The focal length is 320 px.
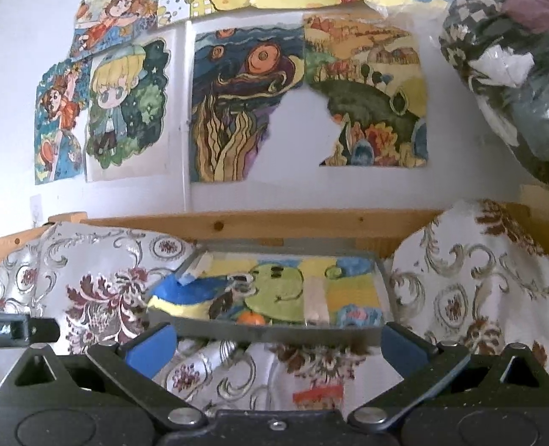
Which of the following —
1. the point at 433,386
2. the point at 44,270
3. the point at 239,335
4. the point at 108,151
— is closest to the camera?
the point at 433,386

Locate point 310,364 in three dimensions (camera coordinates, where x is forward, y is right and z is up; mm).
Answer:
(362, 44, -174)

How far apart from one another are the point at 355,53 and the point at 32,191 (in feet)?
3.296

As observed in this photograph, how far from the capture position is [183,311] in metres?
0.476

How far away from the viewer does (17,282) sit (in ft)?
1.346

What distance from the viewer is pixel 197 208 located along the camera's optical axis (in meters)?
0.719

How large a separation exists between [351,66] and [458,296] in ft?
1.710

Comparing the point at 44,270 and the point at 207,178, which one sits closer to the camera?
the point at 44,270

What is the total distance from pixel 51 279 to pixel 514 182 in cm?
98.1

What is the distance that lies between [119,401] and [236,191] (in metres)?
0.660

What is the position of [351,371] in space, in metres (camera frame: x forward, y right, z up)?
(0.341, 0.092, -0.176)

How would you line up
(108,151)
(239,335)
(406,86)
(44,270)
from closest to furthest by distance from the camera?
(239,335) → (44,270) → (406,86) → (108,151)

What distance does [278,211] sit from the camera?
2.070ft

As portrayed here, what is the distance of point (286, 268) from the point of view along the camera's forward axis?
61.0 cm

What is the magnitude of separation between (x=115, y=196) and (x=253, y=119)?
0.401 m

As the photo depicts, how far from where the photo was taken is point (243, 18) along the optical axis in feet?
2.113

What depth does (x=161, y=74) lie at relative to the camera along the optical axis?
68.8cm

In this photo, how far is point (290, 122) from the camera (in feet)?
2.188

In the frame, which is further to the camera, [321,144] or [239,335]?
[321,144]

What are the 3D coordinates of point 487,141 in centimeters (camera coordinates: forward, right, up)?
(60.2, 49.5, 20.1)

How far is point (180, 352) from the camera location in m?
0.416

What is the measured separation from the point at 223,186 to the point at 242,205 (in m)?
0.062
